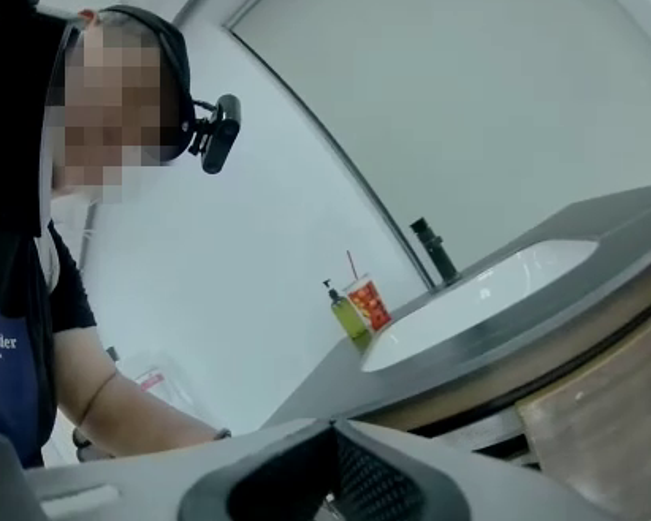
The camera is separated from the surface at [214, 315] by 108 centimetres.
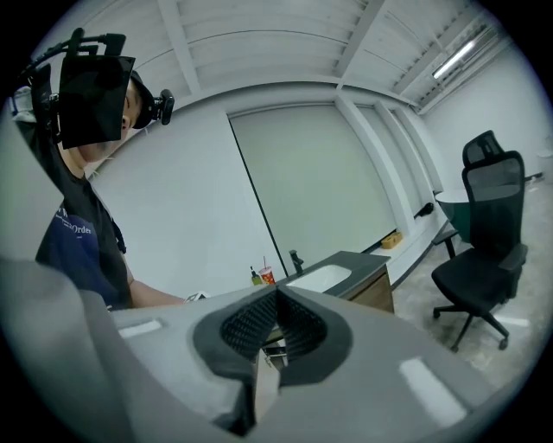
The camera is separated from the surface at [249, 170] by 117 centimetres.
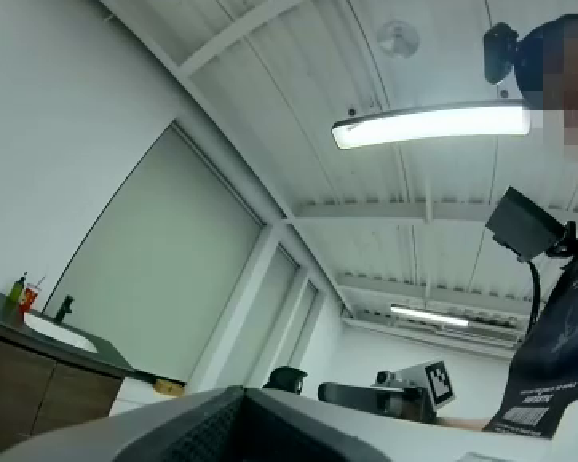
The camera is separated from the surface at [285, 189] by 272 centimetres.
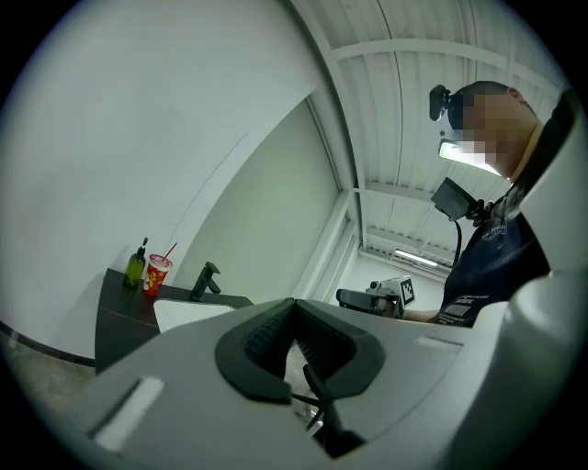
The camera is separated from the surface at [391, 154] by 145 centimetres.
